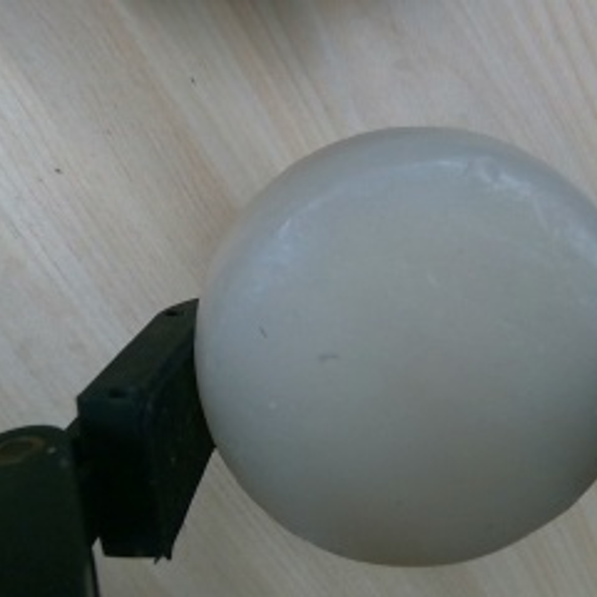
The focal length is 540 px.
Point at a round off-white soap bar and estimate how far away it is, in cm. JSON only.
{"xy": [421, 317], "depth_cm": 7.1}
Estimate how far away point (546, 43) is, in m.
0.162
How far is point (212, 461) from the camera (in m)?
0.159
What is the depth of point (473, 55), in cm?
15.8
